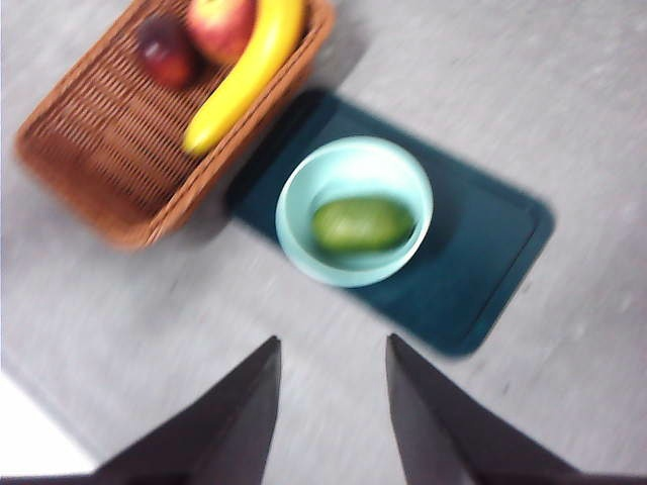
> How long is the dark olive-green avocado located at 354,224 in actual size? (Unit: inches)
3.3 in
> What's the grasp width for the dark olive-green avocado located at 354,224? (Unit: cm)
4.3 cm
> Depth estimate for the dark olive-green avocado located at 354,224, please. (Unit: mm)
358 mm
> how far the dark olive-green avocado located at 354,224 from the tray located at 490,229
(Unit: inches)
4.9 in
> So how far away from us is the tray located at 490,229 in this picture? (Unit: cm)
39.4 cm
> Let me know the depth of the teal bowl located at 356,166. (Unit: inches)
15.2 in
